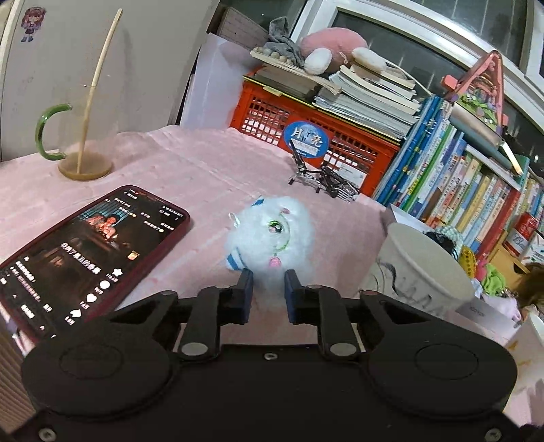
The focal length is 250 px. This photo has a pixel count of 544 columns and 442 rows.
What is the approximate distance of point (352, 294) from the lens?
0.738ft

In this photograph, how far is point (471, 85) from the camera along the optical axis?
438 millimetres

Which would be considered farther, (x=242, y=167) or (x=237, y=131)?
(x=237, y=131)

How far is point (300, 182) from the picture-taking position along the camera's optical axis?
1.462ft

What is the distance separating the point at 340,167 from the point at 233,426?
1.755 ft

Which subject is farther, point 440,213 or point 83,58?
point 440,213

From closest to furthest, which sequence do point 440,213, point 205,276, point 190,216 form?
1. point 205,276
2. point 190,216
3. point 440,213

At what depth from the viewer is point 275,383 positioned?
49 mm

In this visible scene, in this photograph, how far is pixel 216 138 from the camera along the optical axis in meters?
0.48

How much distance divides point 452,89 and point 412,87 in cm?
18.7

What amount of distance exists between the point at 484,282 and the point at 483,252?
22.1 centimetres

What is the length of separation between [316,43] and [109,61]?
16.43 inches

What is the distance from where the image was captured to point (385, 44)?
647 mm

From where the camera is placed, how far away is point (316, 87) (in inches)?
19.67

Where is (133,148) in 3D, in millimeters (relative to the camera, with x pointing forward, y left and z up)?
(301, 187, 90)

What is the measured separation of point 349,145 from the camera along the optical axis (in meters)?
0.51

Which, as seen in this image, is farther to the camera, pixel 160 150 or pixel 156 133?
pixel 156 133

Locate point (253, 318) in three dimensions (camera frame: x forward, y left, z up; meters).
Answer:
(0.160, 0.012, -0.070)

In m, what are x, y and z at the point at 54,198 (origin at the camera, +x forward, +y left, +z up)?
(0.168, 0.196, 0.015)

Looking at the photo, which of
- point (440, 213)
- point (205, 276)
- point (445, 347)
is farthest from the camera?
point (440, 213)

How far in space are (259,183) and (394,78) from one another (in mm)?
390

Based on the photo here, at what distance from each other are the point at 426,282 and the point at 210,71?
497mm

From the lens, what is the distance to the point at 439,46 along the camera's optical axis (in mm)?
504
